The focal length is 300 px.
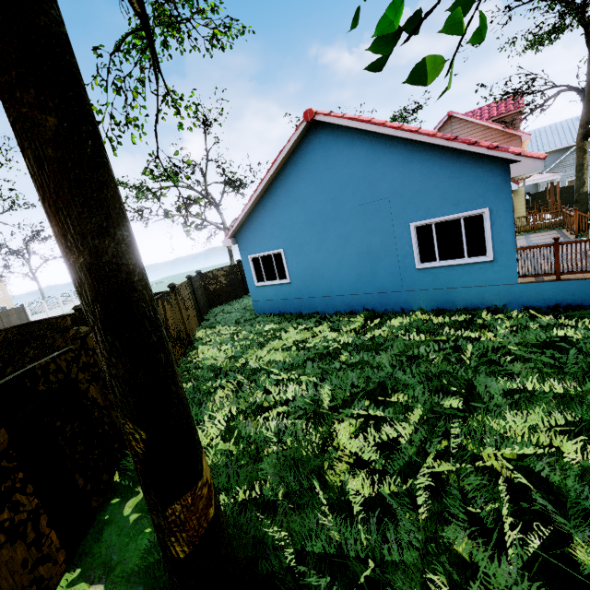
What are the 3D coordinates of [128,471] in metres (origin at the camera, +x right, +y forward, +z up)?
(-2.86, 5.07, -3.03)

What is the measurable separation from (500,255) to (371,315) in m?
4.20

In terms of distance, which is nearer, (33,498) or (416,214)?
(33,498)

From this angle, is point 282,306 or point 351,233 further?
point 282,306

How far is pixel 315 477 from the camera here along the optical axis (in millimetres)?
4008

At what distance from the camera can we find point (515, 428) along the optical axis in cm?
397

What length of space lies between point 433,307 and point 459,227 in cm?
250

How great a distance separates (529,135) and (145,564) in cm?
2759

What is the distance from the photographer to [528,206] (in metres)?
29.0

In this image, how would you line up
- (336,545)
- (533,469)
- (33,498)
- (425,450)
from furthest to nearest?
1. (425,450)
2. (533,469)
3. (33,498)
4. (336,545)

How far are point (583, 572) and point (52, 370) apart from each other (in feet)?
21.0

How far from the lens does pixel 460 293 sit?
870 centimetres

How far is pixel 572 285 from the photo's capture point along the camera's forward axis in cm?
723

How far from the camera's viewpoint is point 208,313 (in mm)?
16594

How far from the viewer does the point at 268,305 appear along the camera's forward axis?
13.3 m

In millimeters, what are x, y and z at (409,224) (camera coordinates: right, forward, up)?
(3483, 8953, 2140)

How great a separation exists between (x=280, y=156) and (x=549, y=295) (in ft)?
29.7

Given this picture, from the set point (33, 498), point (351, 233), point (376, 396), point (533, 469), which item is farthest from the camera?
point (351, 233)

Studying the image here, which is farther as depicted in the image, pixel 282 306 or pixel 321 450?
pixel 282 306

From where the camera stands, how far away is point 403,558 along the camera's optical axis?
8.94 ft

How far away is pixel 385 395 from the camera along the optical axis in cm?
600

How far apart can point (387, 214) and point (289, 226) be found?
3860 millimetres

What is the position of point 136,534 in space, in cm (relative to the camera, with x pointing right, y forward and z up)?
(-204, 381, -309)
